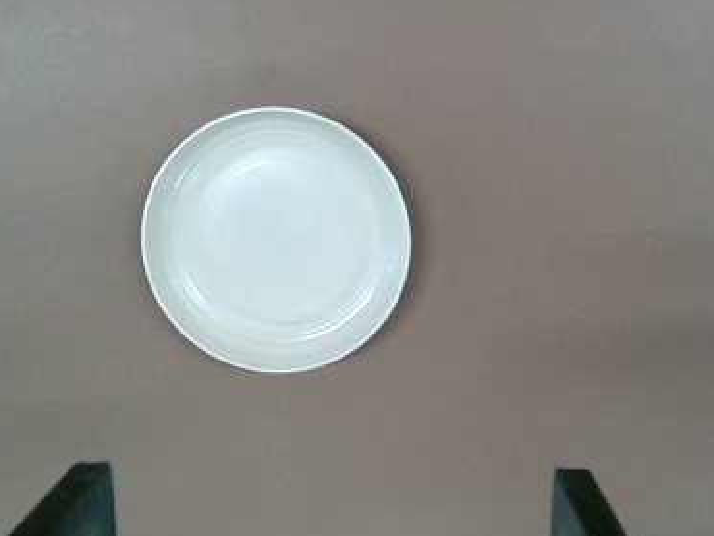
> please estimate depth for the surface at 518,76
21.2 in.
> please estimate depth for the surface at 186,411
24.1 in.
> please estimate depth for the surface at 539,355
23.0 in.
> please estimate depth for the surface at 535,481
23.9 in.
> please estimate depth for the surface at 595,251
22.1 in.
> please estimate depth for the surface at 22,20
21.8 in.
